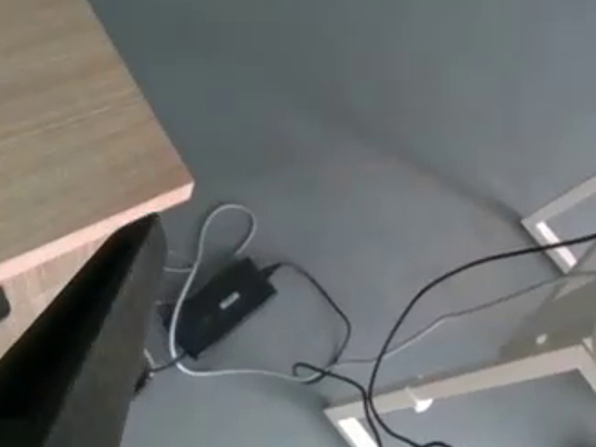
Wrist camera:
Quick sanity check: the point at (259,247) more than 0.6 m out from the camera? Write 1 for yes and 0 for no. 1
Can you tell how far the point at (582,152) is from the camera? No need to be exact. 1.7 m
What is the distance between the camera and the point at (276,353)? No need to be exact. 1.2 m
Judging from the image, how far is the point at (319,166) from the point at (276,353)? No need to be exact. 0.4 m
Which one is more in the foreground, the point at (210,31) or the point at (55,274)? the point at (55,274)
